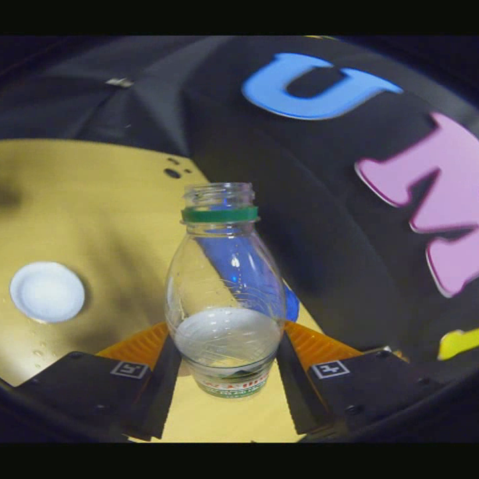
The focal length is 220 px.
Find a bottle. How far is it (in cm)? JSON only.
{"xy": [225, 293], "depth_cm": 9.1}
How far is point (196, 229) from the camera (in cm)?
9.2
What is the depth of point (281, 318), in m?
0.10
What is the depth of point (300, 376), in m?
0.08
